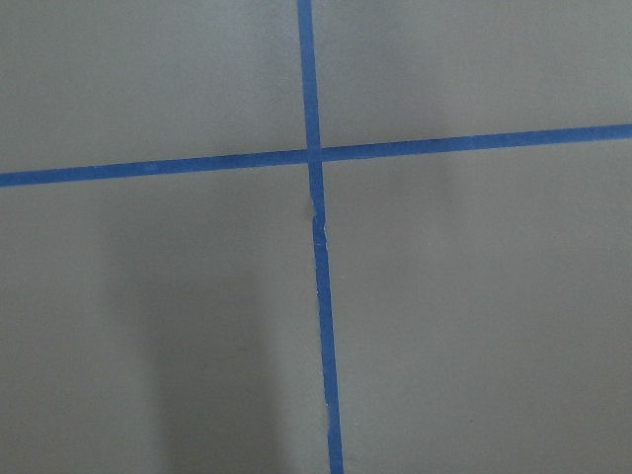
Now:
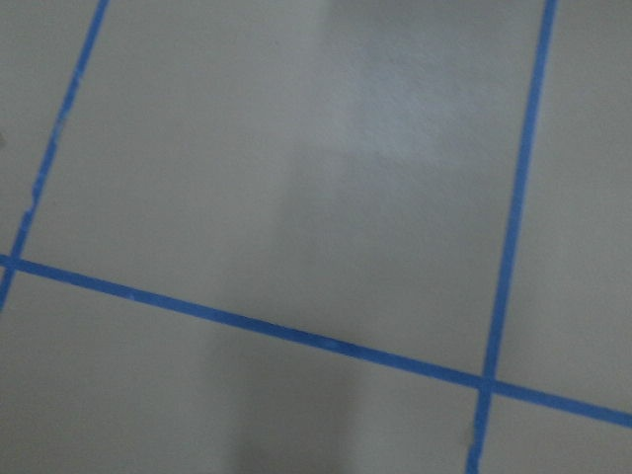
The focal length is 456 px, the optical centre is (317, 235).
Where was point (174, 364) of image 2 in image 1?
out of view
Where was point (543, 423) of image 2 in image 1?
[377, 173]
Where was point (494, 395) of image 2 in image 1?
[323, 163]
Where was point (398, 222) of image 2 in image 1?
[179, 17]
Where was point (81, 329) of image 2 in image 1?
out of view
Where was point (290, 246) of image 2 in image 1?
[74, 79]
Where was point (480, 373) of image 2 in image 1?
[305, 146]
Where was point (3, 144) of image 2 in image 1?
out of view
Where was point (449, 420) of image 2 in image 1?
[288, 201]
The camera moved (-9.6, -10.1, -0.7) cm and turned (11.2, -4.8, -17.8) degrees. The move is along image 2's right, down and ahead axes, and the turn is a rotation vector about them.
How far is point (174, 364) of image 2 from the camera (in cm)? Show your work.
In image 1: out of view, so can't triangulate
Depth ≈ 36.7 cm
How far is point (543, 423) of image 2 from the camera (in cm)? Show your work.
In image 1: (377, 173)
Lens distortion: small
With the camera's turn undone = (377, 173) rotated by (-11.2, 4.8, 17.8) degrees = (418, 288)
Shift in y = 288 - 423 = -135 px
Pixels from centre = 288 - 235 = 53 px
Depth = (focal length × move down - pixels from centre × move ahead) / shift = (456 × (-10.1) - 53 × (-0.7)) / (-135) = (-4605.6 - (-37.1)) / (-135) = -4568.5 / (-135) = 33.8 cm
